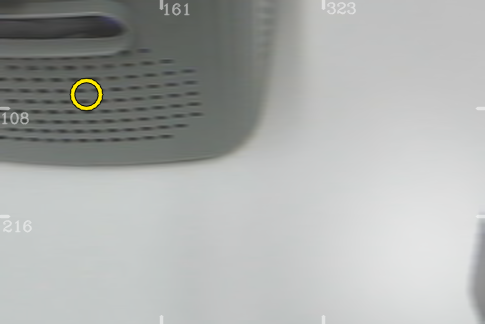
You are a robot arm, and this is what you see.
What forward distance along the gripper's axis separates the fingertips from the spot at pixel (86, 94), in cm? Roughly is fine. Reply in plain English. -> Roughly 23 cm ahead of the tips.
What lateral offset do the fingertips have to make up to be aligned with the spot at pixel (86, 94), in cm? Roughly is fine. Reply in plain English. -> I'd say 7 cm to the left.
